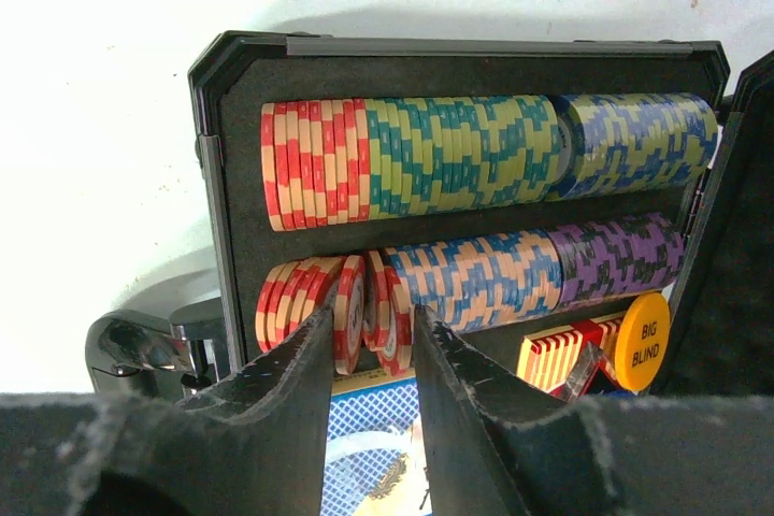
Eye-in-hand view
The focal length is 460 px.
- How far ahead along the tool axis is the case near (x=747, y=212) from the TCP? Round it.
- about 7 cm
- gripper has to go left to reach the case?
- no
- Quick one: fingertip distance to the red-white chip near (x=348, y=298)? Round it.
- about 1 cm
